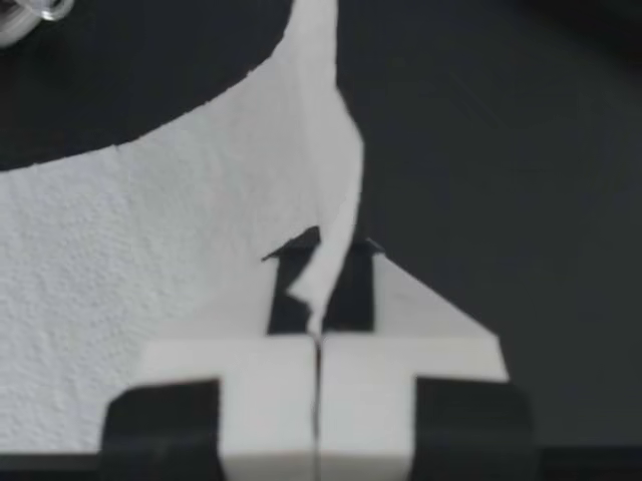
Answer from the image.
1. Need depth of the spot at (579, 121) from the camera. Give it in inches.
11.1 in
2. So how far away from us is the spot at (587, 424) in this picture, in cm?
23.2 cm
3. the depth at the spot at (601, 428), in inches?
9.2 in
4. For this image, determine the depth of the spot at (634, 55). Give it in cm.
30.1 cm
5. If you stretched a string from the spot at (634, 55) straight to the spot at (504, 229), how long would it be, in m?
0.123 m
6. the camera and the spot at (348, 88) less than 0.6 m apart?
yes
